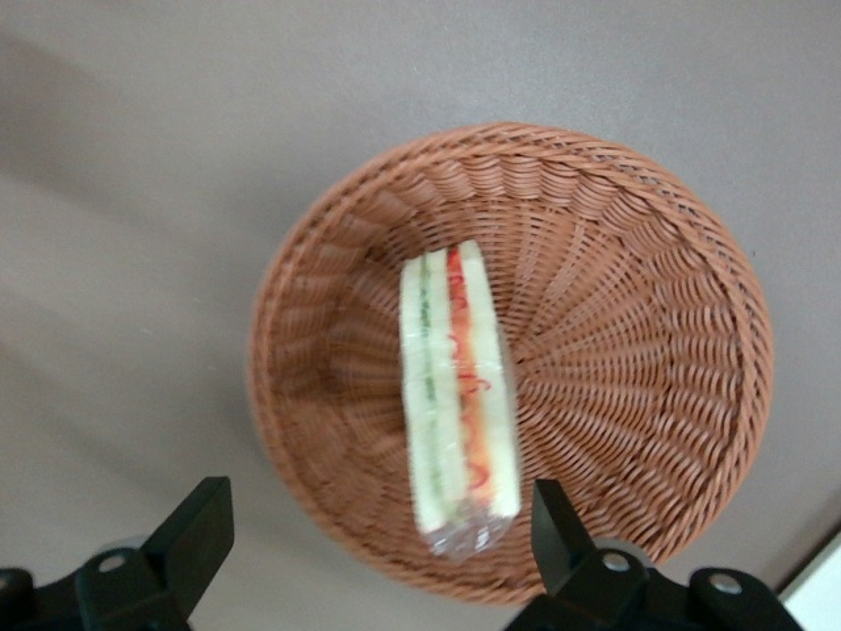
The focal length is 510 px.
Check whether the basket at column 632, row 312 lies right of the TCP.
(A) No
(B) Yes
=> B
To aim at the basket, must I shift up or down in what my camera sees?
(A) up
(B) down
=> A
Along the line the hand is pointing, how far ahead of the fingertips does the basket lie?
(A) 79mm
(B) 151mm
(C) 22mm
(D) 42mm
=> B
